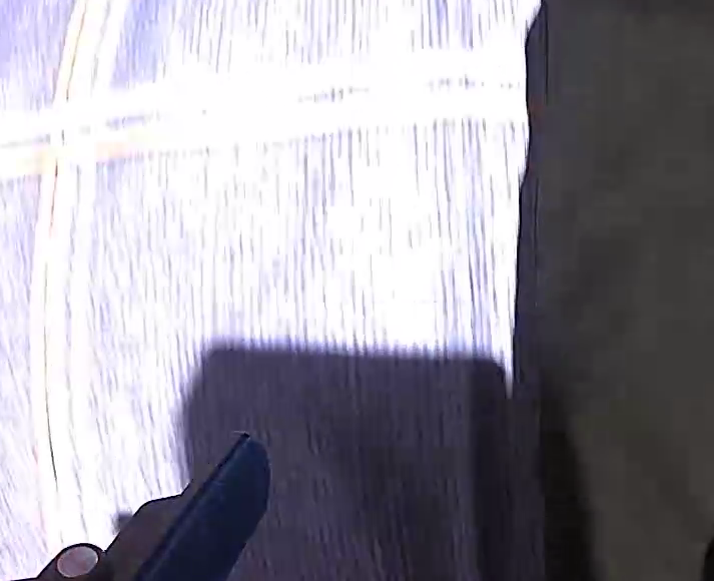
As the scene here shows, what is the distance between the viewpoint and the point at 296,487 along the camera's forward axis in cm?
16.7

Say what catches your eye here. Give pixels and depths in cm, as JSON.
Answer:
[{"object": "bed", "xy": [272, 2], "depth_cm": 18.8}]

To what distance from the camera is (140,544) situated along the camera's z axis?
0.279ft

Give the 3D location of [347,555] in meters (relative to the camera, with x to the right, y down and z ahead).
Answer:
(-0.006, 0.074, 0.162)

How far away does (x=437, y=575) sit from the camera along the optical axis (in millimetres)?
157

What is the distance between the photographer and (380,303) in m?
0.171

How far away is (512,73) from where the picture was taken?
17.4 cm

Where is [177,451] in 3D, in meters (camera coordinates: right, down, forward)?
(-0.054, 0.047, 0.173)

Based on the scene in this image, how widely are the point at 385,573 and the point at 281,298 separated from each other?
8.2cm

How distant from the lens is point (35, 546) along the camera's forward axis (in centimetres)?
17.8

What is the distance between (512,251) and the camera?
16.7cm

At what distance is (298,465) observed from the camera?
0.550 ft
